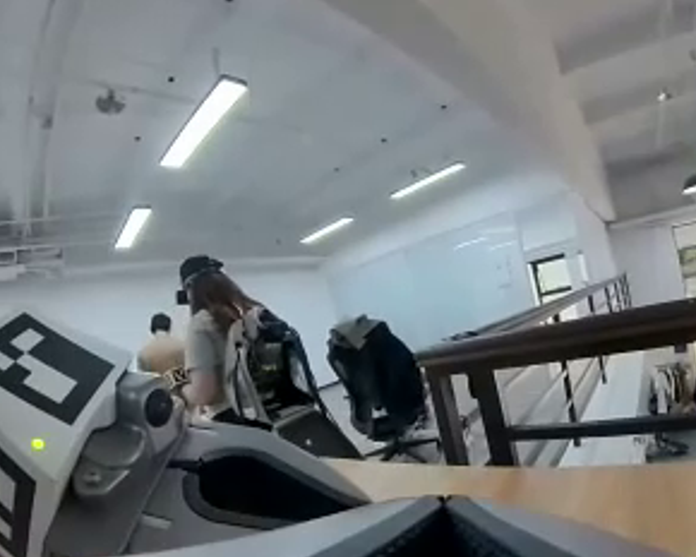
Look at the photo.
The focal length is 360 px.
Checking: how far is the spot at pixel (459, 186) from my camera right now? About 215.0 inches from the camera.
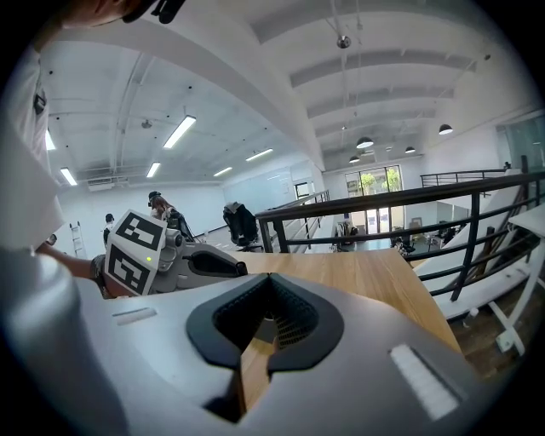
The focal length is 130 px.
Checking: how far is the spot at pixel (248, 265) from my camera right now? About 27.6 inches from the camera.
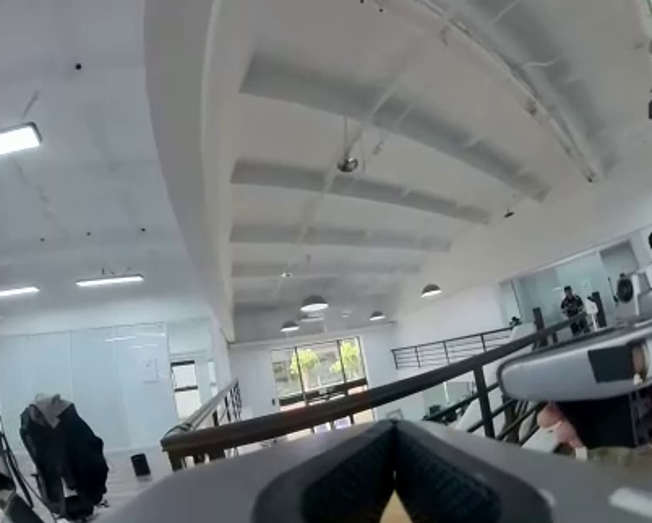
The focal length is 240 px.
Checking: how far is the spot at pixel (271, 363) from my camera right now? About 249.0 inches from the camera.
